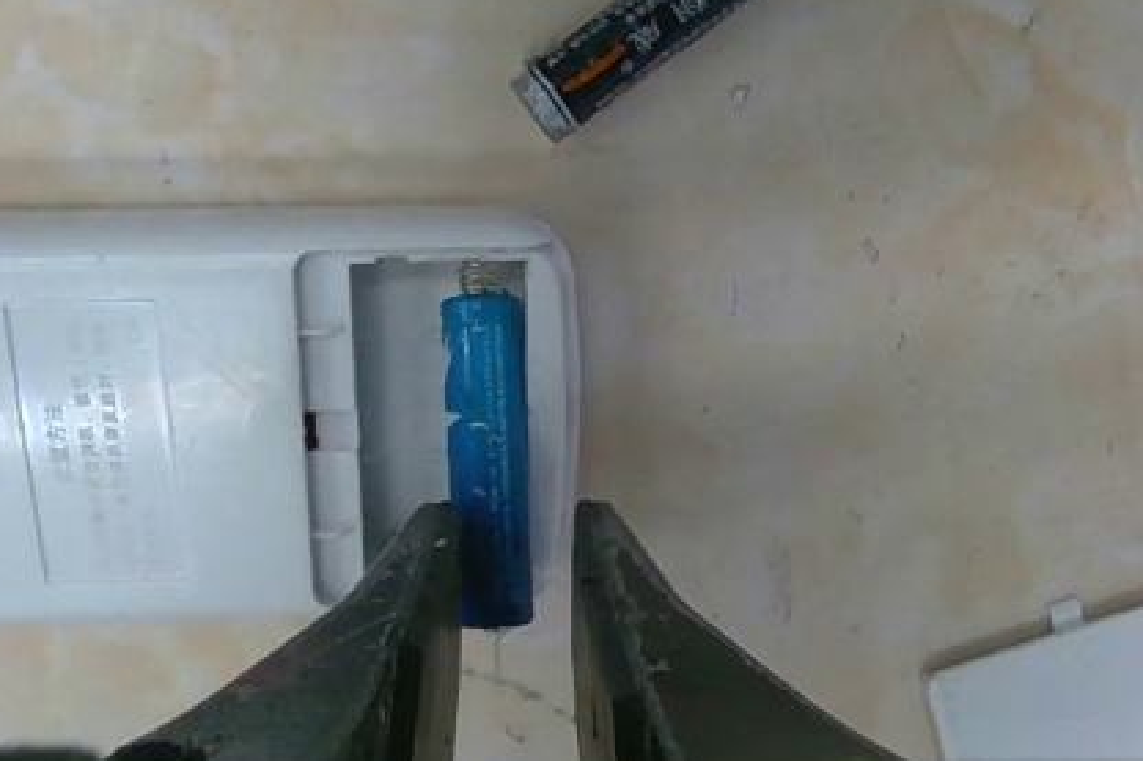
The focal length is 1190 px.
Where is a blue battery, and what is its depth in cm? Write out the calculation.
Position in the image: (487, 449)
Endpoints: (480, 269), (495, 626)
Size in the image = sqrt((495 - 480)**2 + (626 - 269)**2) = 357 px
Actual size ~ 4.5 cm
Distance from the camera = focal length * actual size / size in the image = 1190 * 4.5 / 357 = 15.0 cm
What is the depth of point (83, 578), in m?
0.153
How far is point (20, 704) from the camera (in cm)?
17.9
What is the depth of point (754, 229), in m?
0.162
